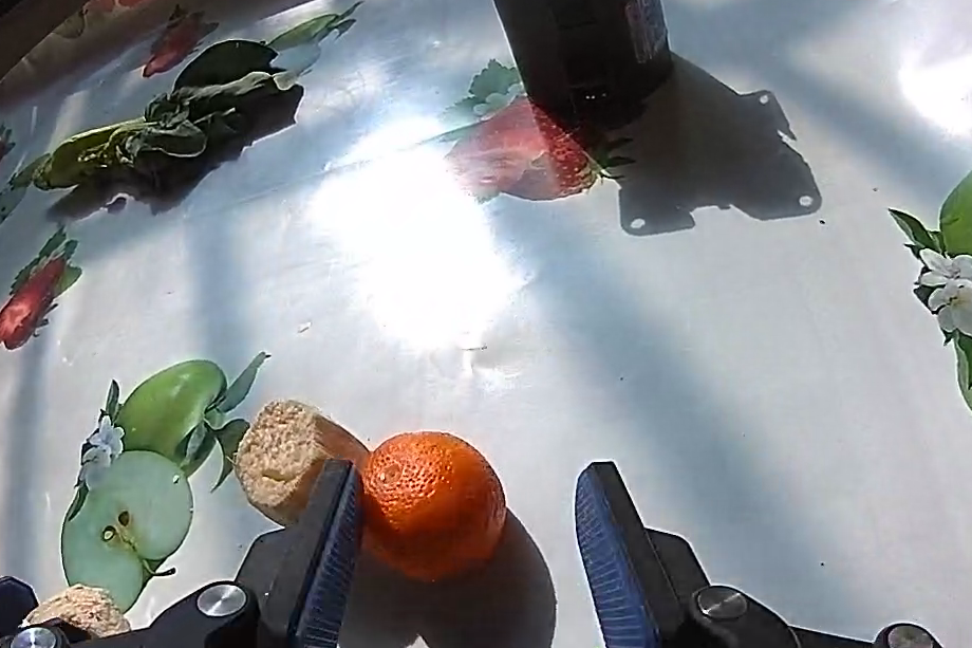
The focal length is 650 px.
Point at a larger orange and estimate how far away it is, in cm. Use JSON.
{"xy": [435, 511], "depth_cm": 11.9}
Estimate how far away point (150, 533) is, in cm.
17.1
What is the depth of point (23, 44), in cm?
107.9
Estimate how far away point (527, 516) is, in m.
0.139
